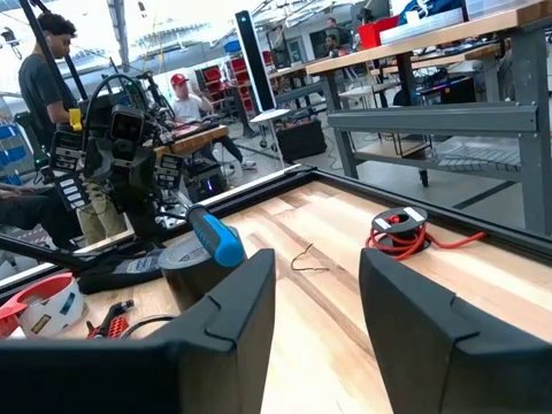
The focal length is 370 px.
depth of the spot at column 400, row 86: 6.6 feet
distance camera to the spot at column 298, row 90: 17.0 feet
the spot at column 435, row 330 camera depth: 0.2 feet
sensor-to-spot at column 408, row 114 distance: 5.3 feet
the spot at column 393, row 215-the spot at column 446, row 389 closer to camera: the spot at column 446, row 389
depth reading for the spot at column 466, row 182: 8.4 feet
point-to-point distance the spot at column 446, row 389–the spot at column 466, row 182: 9.2 feet
